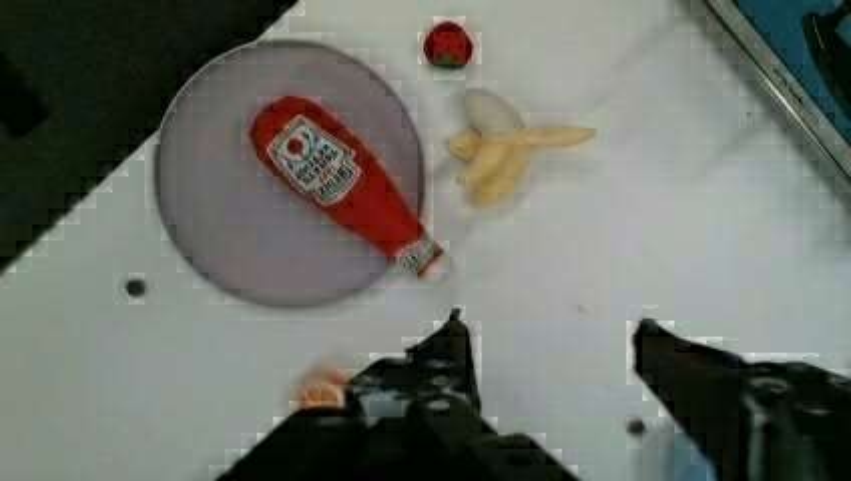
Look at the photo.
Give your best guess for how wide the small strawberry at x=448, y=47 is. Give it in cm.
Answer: Approximately 4.3 centimetres
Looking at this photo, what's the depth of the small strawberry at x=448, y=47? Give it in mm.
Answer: Approximately 576 millimetres
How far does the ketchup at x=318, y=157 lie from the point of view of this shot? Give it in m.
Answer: Approximately 0.516 metres
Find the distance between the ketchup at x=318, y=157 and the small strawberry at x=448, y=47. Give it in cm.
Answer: Approximately 16.7 centimetres
